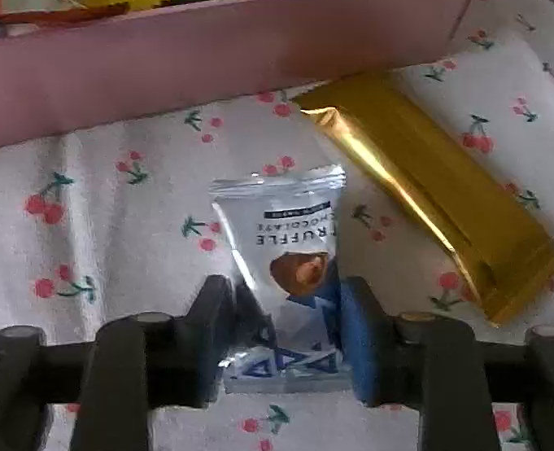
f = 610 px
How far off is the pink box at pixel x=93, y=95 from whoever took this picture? approximately 176 mm
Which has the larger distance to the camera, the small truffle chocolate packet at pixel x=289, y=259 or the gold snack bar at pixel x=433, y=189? the gold snack bar
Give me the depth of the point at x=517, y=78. approximately 231 mm
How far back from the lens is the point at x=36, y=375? approximately 86 mm
